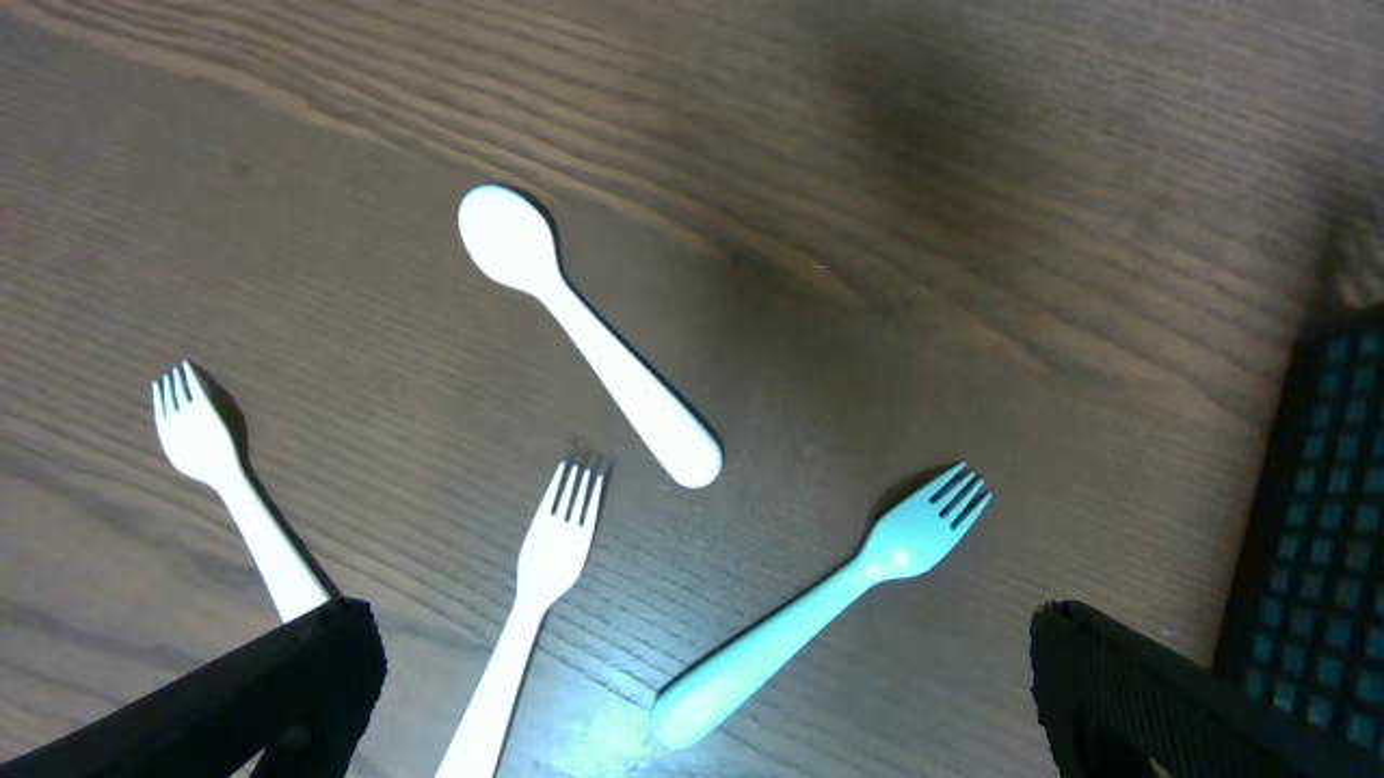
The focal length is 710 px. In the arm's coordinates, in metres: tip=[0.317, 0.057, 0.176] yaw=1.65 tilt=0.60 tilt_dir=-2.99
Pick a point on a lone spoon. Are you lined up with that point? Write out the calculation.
Lone spoon: at (587, 325)
Going straight down, the gripper lands at: (715, 540)
Offset right in the image ≈ -0.053 m
Offset up in the image ≈ 0.086 m
Image right, in the arm's axes = (cos(yaw), sin(yaw)) = (cos(1.65), sin(1.65)) = (-0.079, 0.997)
Image up, in the arm's axes = (-sin(yaw), cos(yaw)) = (-0.997, -0.079)
Move = offset right * image right + offset up * image up = -0.053 * (-0.079, 0.997) + 0.086 * (-0.997, -0.079) = (-0.082, -0.060) m
New position = tip + move = (0.317, 0.057) + (-0.082, -0.060) = (0.235, -0.003) m
Length of the move = sqrt((-0.082)^2 + (-0.060)^2) = 0.102 m
Lined up (within 0.02 m)? 0.102 >= 0.02, so no
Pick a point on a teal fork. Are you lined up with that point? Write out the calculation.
Teal fork: at (833, 606)
Going straight down, the gripper lands at: (715, 540)
Offset right in the image ≈ 0.045 m
Offset up in the image ≈ -0.025 m
Image right, in the arm's axes = (cos(yaw), sin(yaw)) = (cos(1.65), sin(1.65)) = (-0.079, 0.997)
Image up, in the arm's axes = (-sin(yaw), cos(yaw)) = (-0.997, -0.079)
Move = offset right * image right + offset up * image up = 0.045 * (-0.079, 0.997) + (-0.025) * (-0.997, -0.079) = (0.021, 0.047) m
New position = tip + move = (0.317, 0.057) + (0.021, 0.047) = (0.338, 0.104) m
Length of the move = sqrt(0.021^2 + 0.047^2) = 0.051 m
Lined up (within 0.02 m)? 0.051 >= 0.02, so no
